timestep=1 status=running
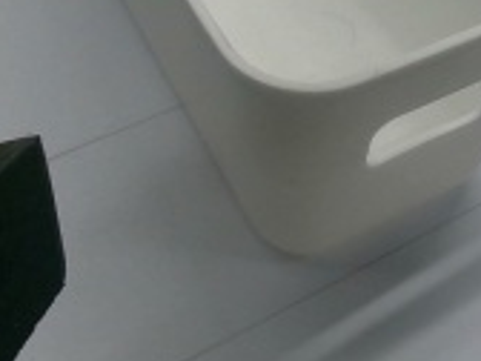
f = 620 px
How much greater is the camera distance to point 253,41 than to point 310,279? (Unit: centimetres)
5.8

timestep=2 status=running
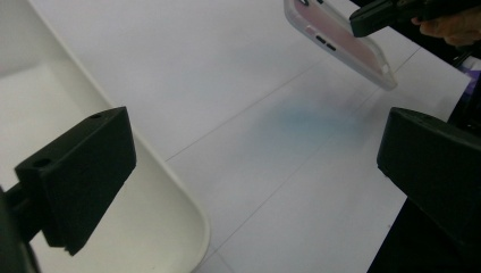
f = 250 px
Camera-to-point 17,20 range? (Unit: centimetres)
22.3

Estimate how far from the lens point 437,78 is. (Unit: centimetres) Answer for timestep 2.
44.5

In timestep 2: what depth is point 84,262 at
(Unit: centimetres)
17.9

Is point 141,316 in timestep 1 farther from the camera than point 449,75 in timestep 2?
No

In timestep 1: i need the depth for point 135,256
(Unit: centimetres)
21.5

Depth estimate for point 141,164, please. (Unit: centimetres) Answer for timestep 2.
18.0

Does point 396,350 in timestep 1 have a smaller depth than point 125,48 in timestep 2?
Yes

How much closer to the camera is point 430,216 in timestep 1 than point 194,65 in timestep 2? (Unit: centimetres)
10.4

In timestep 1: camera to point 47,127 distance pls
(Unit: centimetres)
24.8

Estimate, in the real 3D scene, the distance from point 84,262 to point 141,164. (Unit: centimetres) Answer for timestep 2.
8.3

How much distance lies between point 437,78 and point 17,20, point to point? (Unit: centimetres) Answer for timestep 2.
60.4

